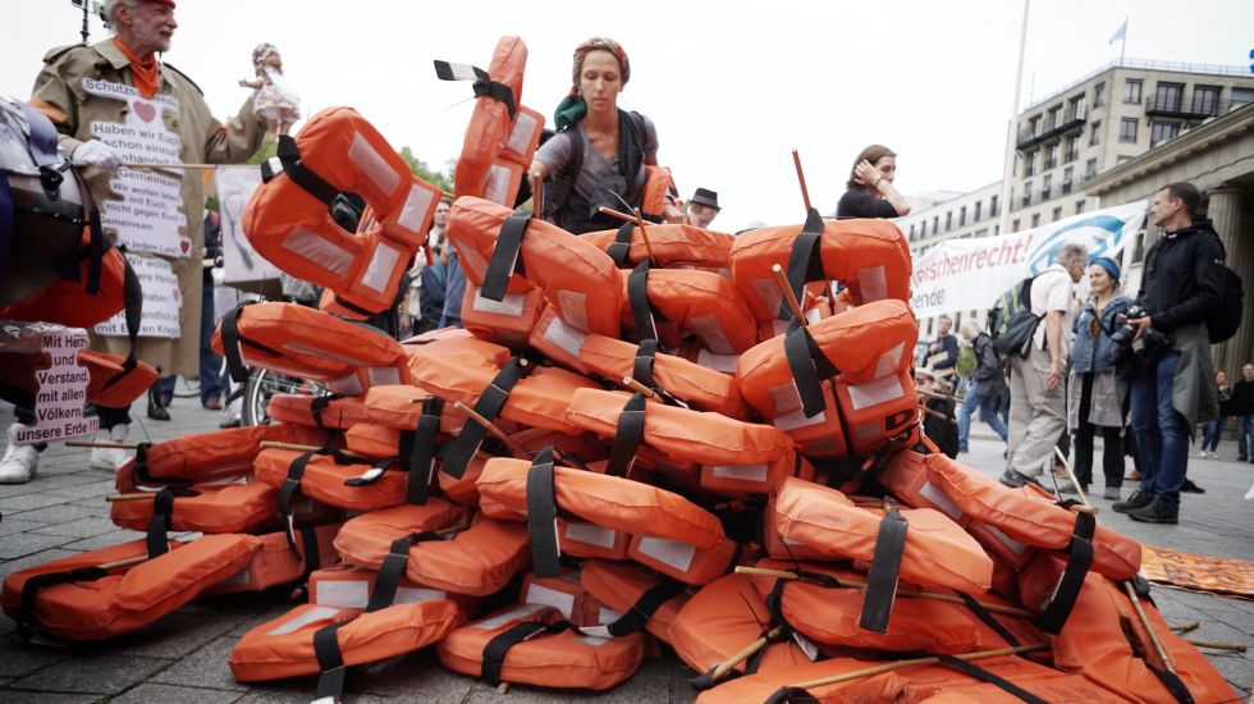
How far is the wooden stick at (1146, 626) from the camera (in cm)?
178.8
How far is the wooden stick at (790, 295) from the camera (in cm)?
191.1
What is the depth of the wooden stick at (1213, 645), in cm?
212.7
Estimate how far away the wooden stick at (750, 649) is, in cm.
174.0
